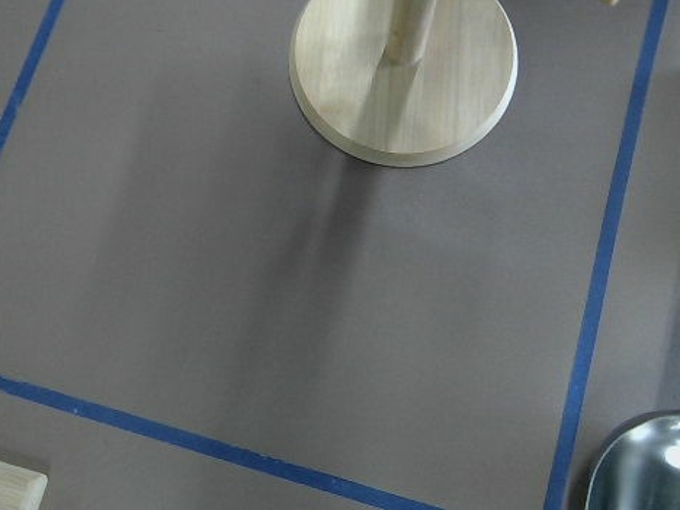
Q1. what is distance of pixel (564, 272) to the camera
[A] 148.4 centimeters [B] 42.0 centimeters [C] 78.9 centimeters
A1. [B] 42.0 centimeters

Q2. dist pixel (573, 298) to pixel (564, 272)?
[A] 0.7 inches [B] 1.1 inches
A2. [A] 0.7 inches

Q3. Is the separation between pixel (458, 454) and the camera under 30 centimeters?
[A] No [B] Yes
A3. [A] No

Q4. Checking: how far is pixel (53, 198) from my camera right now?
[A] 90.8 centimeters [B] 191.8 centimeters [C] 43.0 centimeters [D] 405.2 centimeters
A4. [C] 43.0 centimeters

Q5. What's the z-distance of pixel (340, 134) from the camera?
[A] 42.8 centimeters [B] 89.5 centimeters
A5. [A] 42.8 centimeters

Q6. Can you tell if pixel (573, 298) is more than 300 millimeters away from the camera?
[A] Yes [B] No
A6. [A] Yes

